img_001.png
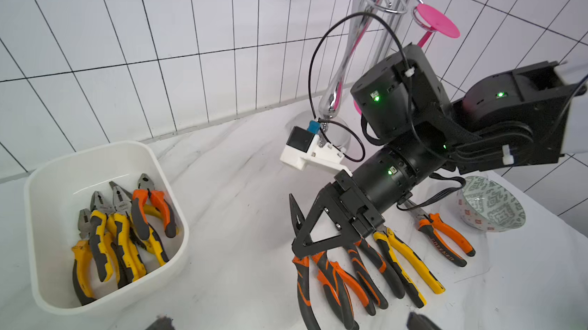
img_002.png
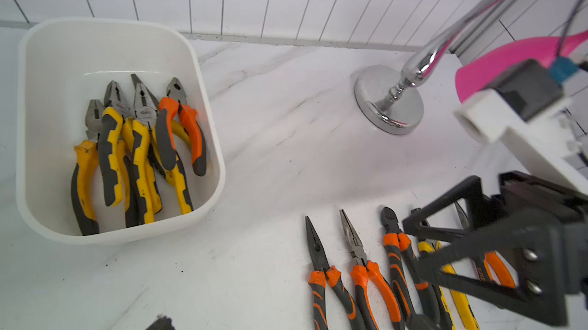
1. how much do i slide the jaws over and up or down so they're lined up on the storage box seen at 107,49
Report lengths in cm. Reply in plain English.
Translate 22.4 cm left and 10.3 cm up.
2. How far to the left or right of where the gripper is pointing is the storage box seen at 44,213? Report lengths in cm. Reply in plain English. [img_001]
I'd say 34.2 cm left.
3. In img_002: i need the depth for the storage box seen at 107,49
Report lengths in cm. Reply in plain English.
Its depth is about 29.9 cm.
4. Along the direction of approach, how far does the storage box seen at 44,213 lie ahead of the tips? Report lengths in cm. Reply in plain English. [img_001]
Around 22.6 cm forward.
